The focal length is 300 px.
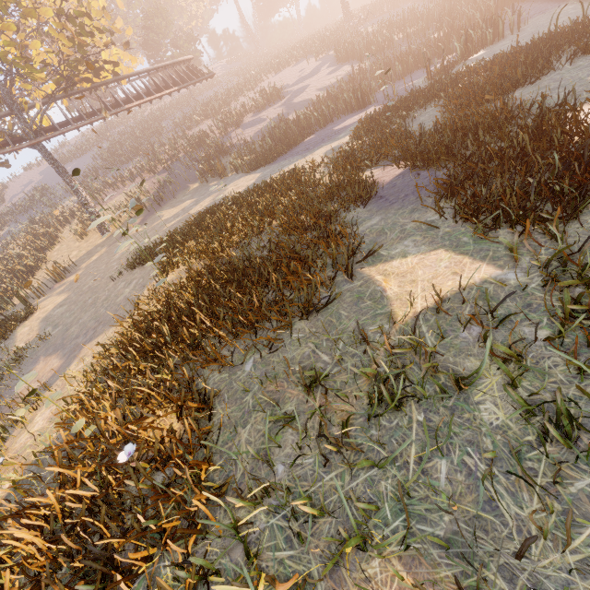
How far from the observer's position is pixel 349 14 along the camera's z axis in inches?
1331

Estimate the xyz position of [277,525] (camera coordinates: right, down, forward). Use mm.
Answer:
(-135, 1732, 2213)

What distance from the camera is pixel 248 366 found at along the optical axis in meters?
3.81

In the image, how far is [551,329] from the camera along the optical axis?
2432mm

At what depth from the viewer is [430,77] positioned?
45.1 feet

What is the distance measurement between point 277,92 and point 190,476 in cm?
3101

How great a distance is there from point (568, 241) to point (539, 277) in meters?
0.64

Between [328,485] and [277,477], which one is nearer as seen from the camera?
[328,485]

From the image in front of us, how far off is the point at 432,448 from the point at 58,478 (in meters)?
4.14

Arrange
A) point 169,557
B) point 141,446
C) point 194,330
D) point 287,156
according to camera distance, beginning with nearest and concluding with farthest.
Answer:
point 169,557 → point 141,446 → point 194,330 → point 287,156

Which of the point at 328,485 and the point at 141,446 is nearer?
the point at 328,485

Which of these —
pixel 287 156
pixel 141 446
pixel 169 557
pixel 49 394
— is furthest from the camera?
pixel 287 156

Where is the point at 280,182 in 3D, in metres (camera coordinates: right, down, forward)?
(-0.53, -4.15, 10.85)

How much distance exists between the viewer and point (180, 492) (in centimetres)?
261

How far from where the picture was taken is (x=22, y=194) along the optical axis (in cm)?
4700

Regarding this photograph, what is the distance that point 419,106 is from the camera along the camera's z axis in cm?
1060

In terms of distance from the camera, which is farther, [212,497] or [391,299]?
[391,299]

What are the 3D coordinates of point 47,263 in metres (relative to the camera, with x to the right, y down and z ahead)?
(-19.19, -2.47, 22.88)

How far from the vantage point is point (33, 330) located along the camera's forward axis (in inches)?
442

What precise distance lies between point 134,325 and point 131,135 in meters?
52.1

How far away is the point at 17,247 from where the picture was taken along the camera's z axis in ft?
102

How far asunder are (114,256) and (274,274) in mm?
13611

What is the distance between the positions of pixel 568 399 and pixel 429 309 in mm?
1370
